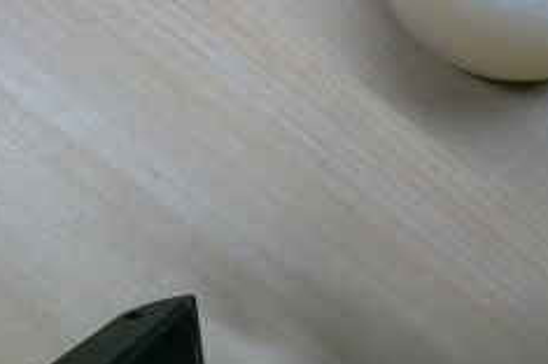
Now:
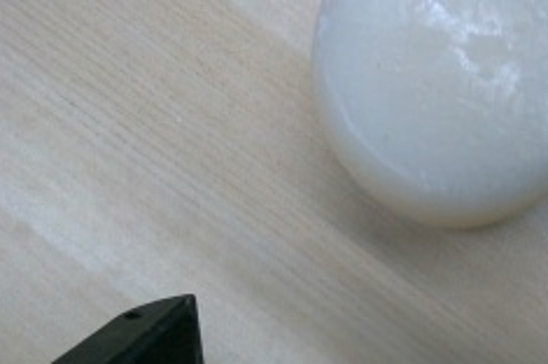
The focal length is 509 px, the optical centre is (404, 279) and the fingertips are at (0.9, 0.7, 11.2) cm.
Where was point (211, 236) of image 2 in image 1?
[214, 93]
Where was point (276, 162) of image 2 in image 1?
[298, 2]
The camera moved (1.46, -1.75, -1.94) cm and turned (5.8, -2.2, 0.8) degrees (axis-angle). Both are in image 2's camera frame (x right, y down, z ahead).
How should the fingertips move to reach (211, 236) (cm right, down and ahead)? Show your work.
In image 1: (214, 93)
Lens distortion: small
With the camera's turn undone = (214, 93) rotated by (-5.8, 2.2, -0.8) degrees = (239, 154)
Disparity in y = 154 - 236 = -82 px
Pixels from centre = 154 - 279 = -125 px
Depth = (focal length · move down - pixels from centre · move ahead) / disparity = (509 · (-1.75) - (-125) · (-1.94)) / (-82) = (-890.75 - 242.5) / (-82) = -1133.25 / (-82) = 13.8 cm
Right of the camera = (x - centre x) · depth / focal length = (211 - 404) · 13.8 / 509 = -5.2 cm
Down from the camera = (y - centre y) · depth / focal length = (236 - 279) · 13.8 / 509 = -1.2 cm
From the fingertips = (right, down, depth) - fingertips = (-5.2, -1.2, 13.8) - (0.9, 0.7, 11.2) = (-6.1, -1.9, 2.6) cm
Between the fingers? no
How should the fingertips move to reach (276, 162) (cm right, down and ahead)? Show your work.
In image 1: (298, 2)
Lens distortion: small
With the camera's turn undone = (298, 2) rotated by (-5.8, 2.2, -0.8) degrees = (319, 68)
Disparity in y = 68 - 162 = -94 px
Pixels from centre = 68 - 279 = -211 px
Depth = (focal length · move down - pixels from centre · move ahead) / disparity = (509 · (-1.75) - (-211) · (-1.94)) / (-94) = (-890.75 - 409.34) / (-94) = -1300.09 / (-94) = 13.8 cm
Right of the camera = (x - centre x) · depth / focal length = (276 - 404) · 13.8 / 509 = -3.5 cm
Down from the camera = (y - centre y) · depth / focal length = (162 - 279) · 13.8 / 509 = -3.2 cm
From the fingertips = (right, down, depth) - fingertips = (-3.5, -3.2, 13.8) - (0.9, 0.7, 11.2) = (-4.4, -3.9, 2.6) cm
Between the fingers? no
